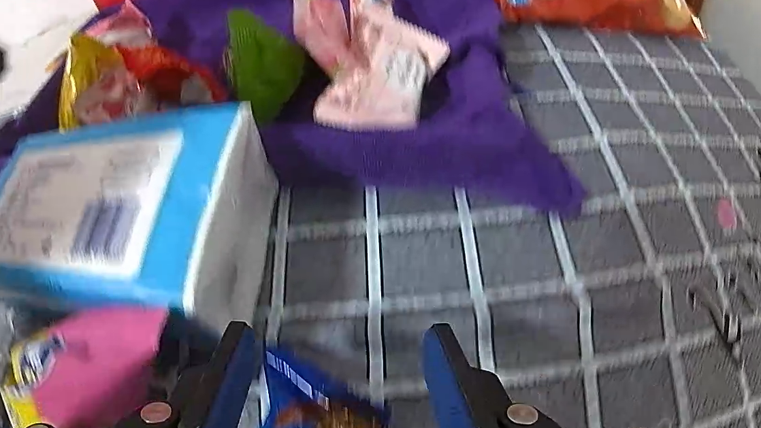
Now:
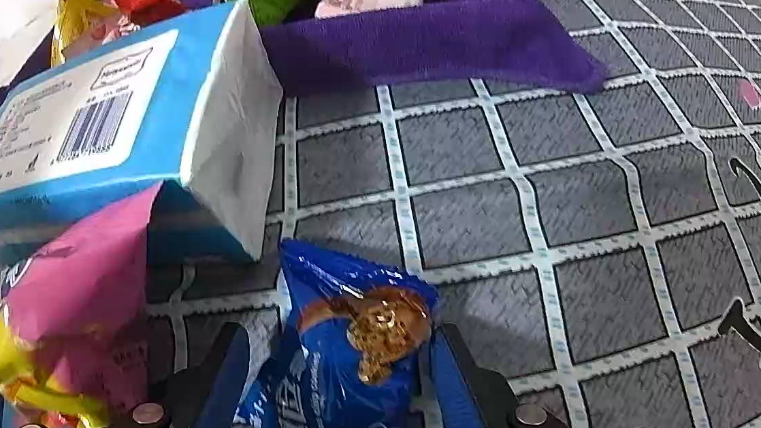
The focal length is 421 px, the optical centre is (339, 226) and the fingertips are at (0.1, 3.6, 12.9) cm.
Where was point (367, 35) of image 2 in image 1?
[360, 150]
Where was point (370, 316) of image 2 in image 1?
[333, 422]
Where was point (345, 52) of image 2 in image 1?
[338, 161]
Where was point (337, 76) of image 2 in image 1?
[329, 176]
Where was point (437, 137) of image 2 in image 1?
[414, 254]
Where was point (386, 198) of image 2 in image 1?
[361, 311]
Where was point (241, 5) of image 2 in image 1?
[244, 114]
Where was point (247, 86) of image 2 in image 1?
[245, 199]
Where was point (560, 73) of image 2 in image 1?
[540, 194]
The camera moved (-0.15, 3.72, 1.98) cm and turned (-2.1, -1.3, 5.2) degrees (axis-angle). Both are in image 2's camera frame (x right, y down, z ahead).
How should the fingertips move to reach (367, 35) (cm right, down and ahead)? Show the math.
In image 1: (360, 150)
Lens distortion: too large to triangulate
Depth ≈ 15.9 cm
Right of the camera ≈ 1.1 cm
Down from the camera ≈ -7.8 cm
Offset = (right, down, depth) - fingertips = (1.1, -7.8, 15.9) - (0.1, 3.6, 12.9) = (1.0, -11.4, 3.0) cm
Would closing now pinch that exact spot? no
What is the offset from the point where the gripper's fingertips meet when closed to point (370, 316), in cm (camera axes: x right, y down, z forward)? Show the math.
In image 1: (333, 422)
Lens distortion: too large to triangulate
Depth ≈ 11.3 cm
Right of the camera = (x - centre x) · depth / focal length = (370 - 339) · 11.3 / 421 = 0.8 cm
Down from the camera = (y - centre y) · depth / focal length = (316 - 226) · 11.3 / 421 = 2.4 cm
Offset = (right, down, depth) - fingertips = (0.8, 2.4, 11.3) - (0.1, 3.6, 12.9) = (0.7, -1.2, -1.6) cm
Would closing now pinch that exact spot? maybe
